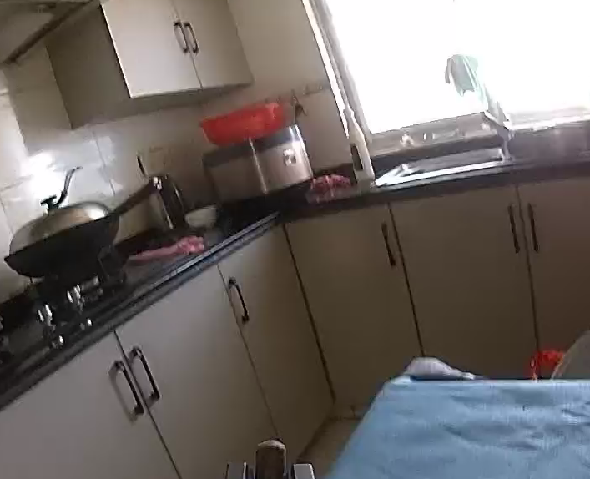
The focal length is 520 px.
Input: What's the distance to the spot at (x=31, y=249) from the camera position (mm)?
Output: approx. 1104 millimetres
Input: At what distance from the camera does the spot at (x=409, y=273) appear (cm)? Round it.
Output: approx. 148 centimetres
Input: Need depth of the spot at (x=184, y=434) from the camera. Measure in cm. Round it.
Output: approx. 109 centimetres
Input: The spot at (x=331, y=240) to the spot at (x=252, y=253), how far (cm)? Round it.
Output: approx. 26 centimetres
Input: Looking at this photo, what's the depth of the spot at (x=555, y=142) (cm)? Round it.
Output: approx. 132 centimetres
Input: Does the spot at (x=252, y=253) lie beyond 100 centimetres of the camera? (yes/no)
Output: yes
